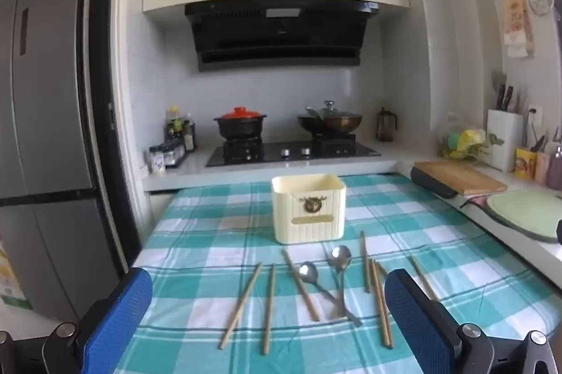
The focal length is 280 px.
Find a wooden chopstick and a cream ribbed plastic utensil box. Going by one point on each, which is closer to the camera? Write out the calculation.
Wooden chopstick: at (242, 300), depth ≈ 45.0 cm
Cream ribbed plastic utensil box: at (308, 205), depth ≈ 59.4 cm
Depths: 45.0 < 59.4
Answer: wooden chopstick
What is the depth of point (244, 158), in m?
1.205
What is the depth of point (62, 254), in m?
1.035
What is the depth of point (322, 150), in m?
1.255
